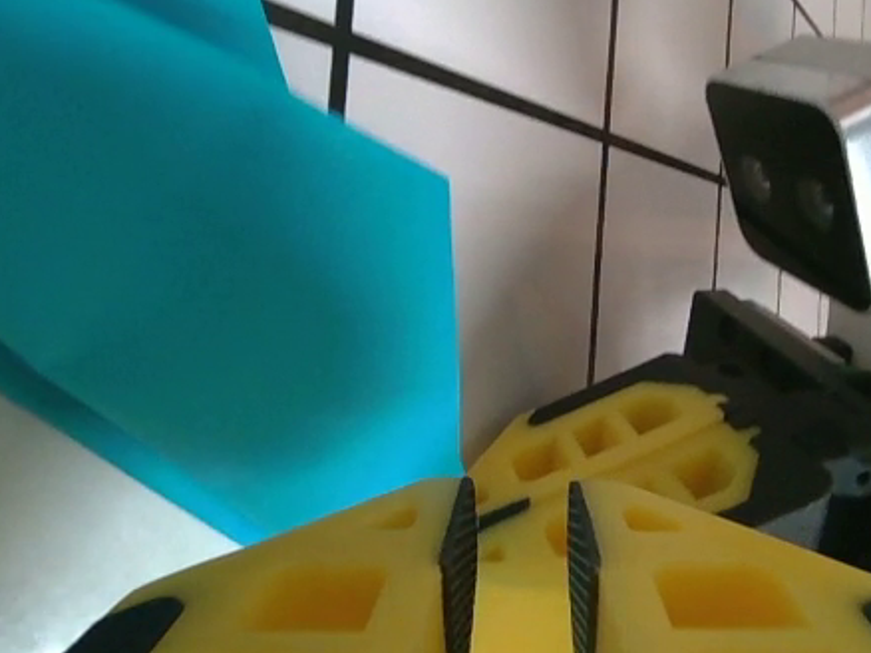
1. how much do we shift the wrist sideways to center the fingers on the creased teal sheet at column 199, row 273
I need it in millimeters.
left 43 mm
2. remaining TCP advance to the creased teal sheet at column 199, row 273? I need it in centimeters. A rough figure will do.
2 cm
